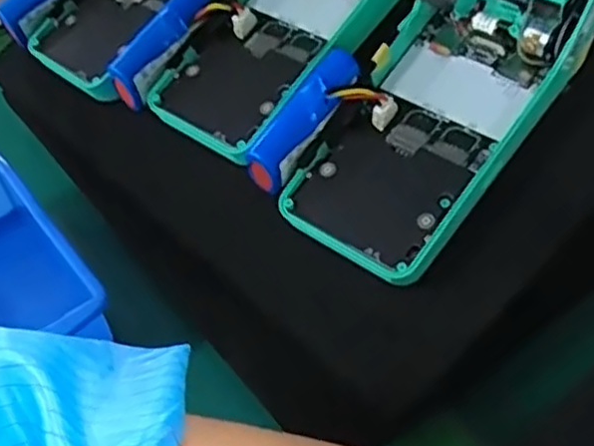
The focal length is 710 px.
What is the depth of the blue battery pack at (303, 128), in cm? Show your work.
Opposite edges: (348, 52), (254, 181)
True span ≈ 7.5 cm
Span in pixels = √((348 - 254)² + (181 - 52)²) = 160 px
Distance from the camera = focal length × true span / span in pixels = 710 × 7.5 / 160 = 33.3 cm
